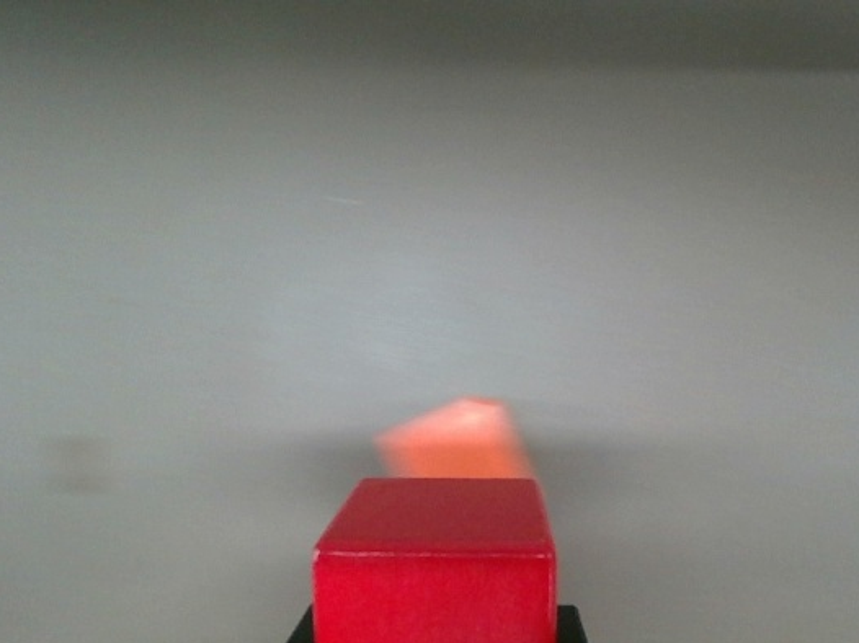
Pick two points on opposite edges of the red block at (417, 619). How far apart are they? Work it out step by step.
Physical size ≈ 5.0 cm
Opposite edges: (314, 619), (554, 619)
Size in the image = 554 - 314 = 240 px
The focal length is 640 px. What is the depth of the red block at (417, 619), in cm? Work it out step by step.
Depth = focal length · physical size / size in the image = 640 · 5.0 / 240 = 13.3 cm
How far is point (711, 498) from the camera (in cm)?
33.7
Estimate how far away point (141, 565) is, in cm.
32.4
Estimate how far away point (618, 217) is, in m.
0.33
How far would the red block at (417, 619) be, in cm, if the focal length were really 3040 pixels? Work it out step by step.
Depth = focal length · physical size / size in the image = 3040 · 5.0 / 240 = 63.3 cm
